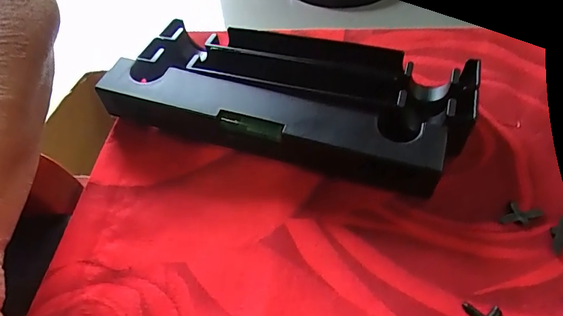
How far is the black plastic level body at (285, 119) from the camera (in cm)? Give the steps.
Edges: (101, 80), (472, 131)
Real size ≈ 22.0 cm
Apparent size = sqrt((472 - 101)^2 + (131 - 80)^2) = 374 px
Focal length ≈ 390 px
Distance from the camera = focal length * real size / apparent size = 390 * 22.0 / 374 = 22.9 cm
